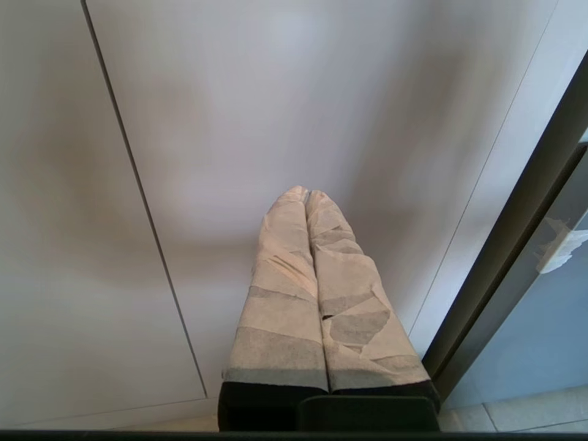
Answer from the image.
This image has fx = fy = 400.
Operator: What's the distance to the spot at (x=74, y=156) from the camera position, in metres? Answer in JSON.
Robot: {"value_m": 0.407}
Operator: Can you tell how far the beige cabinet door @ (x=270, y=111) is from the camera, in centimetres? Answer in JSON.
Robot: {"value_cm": 42.5}
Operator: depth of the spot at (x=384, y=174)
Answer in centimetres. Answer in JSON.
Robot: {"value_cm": 52.8}
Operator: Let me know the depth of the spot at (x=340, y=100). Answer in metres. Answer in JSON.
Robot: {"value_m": 0.435}
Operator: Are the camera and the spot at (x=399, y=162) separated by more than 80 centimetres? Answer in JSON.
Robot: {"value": false}
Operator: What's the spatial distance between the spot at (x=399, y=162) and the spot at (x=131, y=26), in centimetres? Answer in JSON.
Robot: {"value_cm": 34.5}
